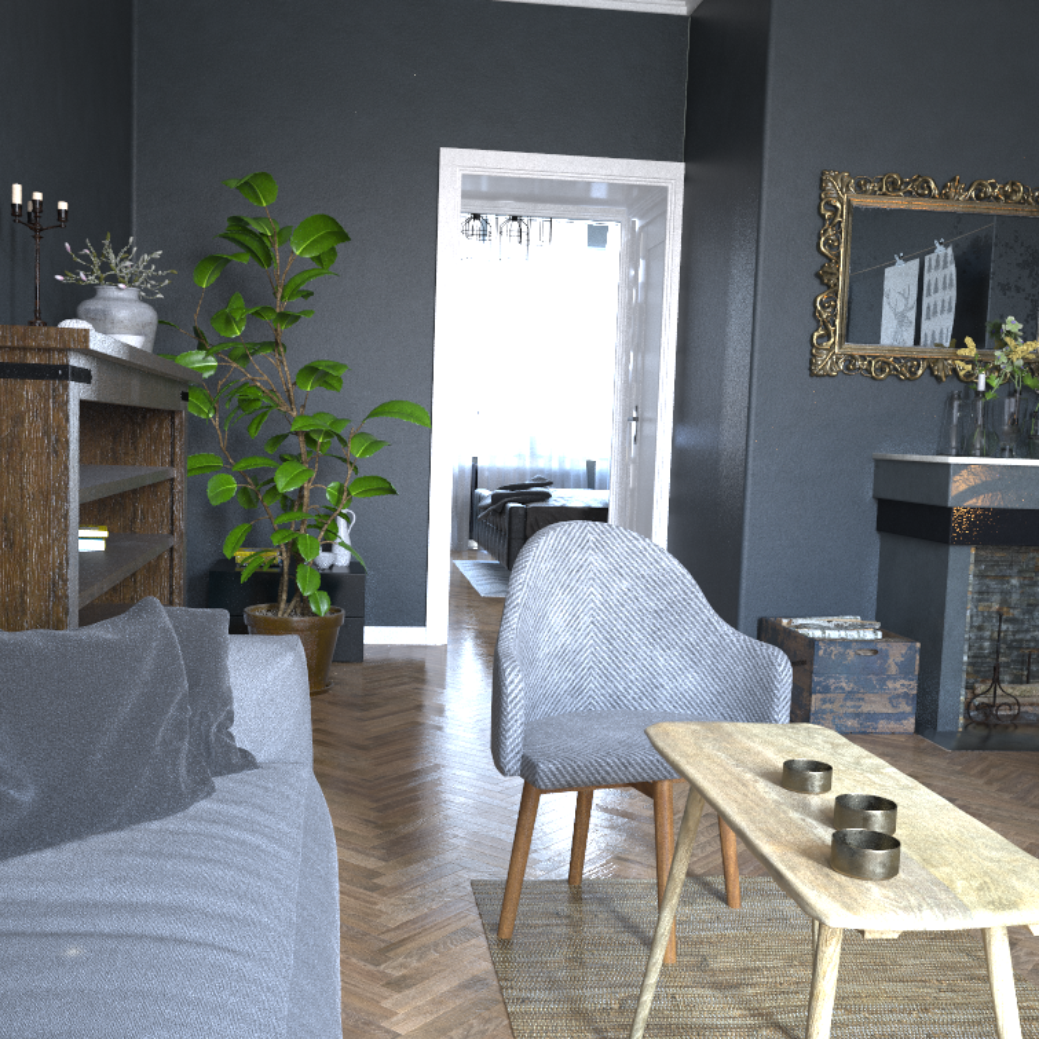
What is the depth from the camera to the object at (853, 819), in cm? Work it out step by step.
Edges: (814, 760), (887, 879)
Real span across the line of sight ≈ 16.6 cm
Apparent span = √((887 - 814)² + (879 - 760)²) = 140 px
Focal length ≈ 1220 px
Depth = focal length · real span / apparent span = 1220 · 16.6 / 140 = 144.7 cm
